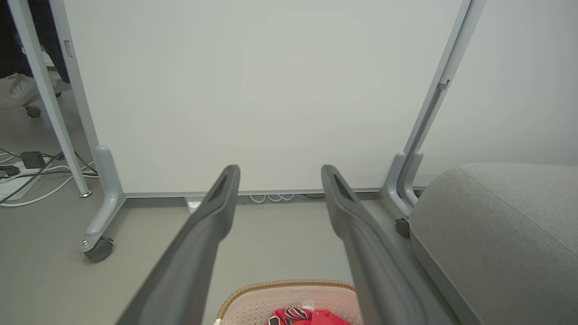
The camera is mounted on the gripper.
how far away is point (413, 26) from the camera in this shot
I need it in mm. Roughly 580 mm.
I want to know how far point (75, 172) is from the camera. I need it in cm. Approximately 71.8 cm.
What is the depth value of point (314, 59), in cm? Approximately 58.1 cm.
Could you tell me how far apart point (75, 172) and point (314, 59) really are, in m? About 0.852 m.
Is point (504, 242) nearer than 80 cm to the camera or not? Yes.
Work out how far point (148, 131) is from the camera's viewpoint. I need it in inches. Close to 23.6 in.
